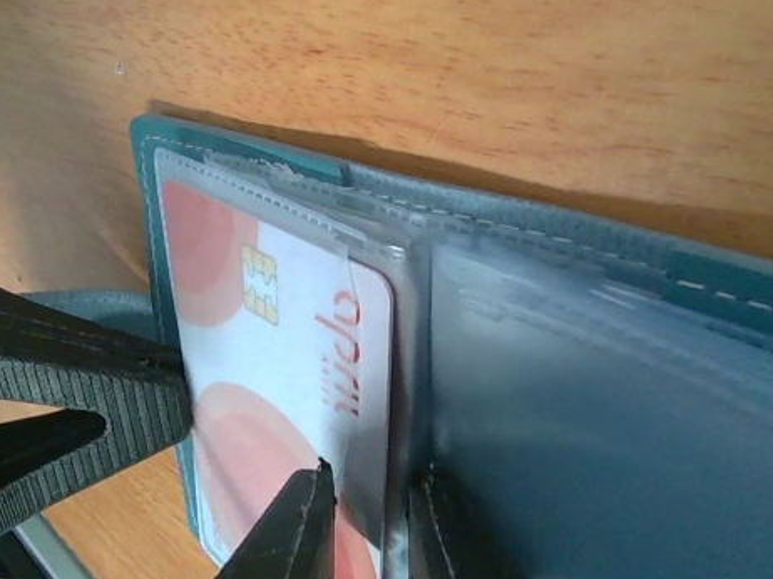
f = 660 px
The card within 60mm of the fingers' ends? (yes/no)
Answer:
yes
